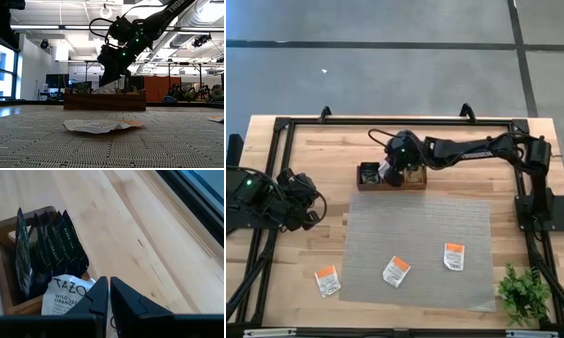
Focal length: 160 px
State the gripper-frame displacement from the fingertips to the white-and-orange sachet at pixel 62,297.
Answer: Left 0.04 metres, then down 0.01 metres, then forward 0.00 metres.
